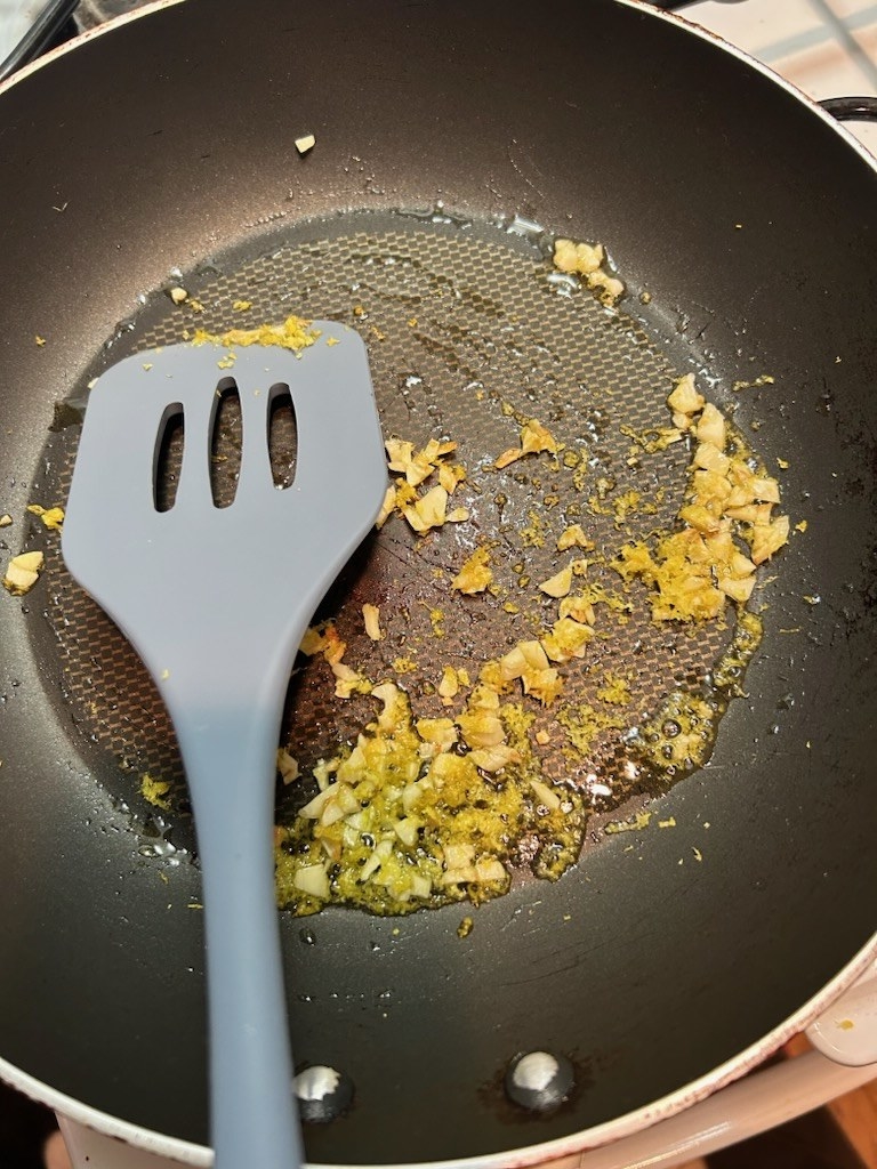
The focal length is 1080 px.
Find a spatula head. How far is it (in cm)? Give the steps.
Position in the image: (258, 518)
Endpoints: (94, 595), (368, 371)
Apparent size = √((368 - 94)² + (595 - 371)²) = 354 px
Real size ≈ 9.0 cm
Distance from the camera = focal length · real size / apparent size = 1080 · 9.0 / 354 = 27.5 cm
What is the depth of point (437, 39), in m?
0.331
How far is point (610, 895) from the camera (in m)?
0.281
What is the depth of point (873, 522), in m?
0.300
